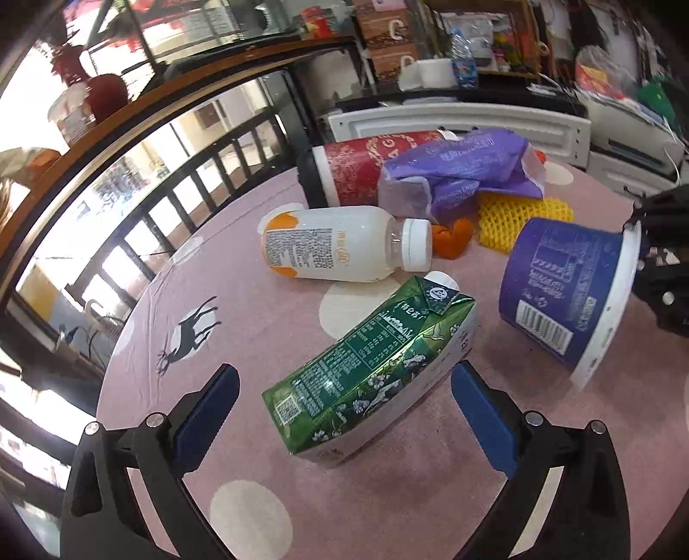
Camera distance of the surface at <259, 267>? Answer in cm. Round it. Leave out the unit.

29

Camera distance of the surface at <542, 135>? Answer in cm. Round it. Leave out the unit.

46

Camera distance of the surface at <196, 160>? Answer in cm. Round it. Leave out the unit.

91

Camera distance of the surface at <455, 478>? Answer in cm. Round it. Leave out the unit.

11

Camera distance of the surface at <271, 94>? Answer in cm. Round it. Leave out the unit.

106

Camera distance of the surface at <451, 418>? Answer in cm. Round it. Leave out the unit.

14

